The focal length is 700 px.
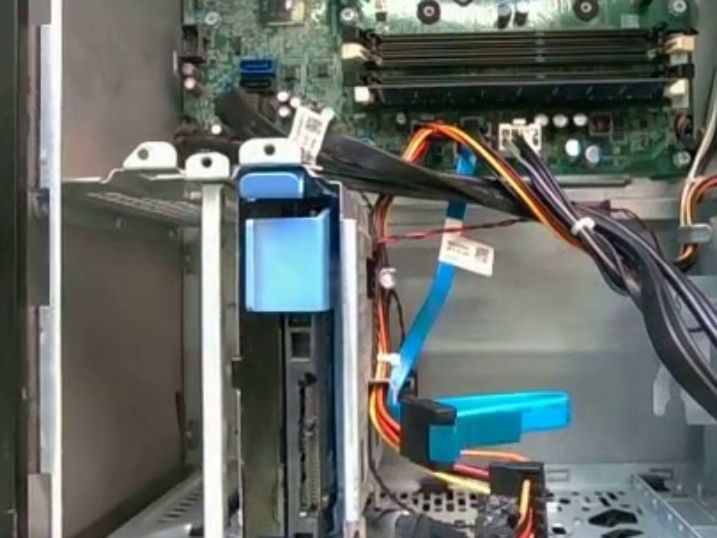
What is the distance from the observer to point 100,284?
0.878ft

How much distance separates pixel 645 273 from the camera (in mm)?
250

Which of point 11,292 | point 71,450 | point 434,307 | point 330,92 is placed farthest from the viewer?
point 330,92

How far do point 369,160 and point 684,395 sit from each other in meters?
0.16

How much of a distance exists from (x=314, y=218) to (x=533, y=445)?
0.668 ft

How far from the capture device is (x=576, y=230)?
0.27m

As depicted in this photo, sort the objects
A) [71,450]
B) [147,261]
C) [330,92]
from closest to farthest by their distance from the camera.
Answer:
1. [71,450]
2. [147,261]
3. [330,92]

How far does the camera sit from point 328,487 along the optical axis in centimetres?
20.6

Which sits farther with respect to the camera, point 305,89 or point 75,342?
point 305,89

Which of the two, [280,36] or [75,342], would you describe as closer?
[75,342]

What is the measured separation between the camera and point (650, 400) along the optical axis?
1.101 feet

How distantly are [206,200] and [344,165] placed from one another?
82mm

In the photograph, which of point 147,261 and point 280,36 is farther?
point 280,36

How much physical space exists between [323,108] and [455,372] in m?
0.14

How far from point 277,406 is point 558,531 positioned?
14.6 cm

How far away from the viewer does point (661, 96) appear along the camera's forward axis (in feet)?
1.03

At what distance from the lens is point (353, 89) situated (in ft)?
1.11

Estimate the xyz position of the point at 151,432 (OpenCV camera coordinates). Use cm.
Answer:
(-8.7, 6.9, 30.3)

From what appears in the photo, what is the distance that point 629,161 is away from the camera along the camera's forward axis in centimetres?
32.3

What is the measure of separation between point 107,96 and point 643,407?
10.93 inches

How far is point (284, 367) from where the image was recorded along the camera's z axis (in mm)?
201

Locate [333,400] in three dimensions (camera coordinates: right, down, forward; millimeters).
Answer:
(-7, 39, 208)

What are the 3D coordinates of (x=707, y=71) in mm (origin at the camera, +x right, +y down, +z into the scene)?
(168, -95, 325)
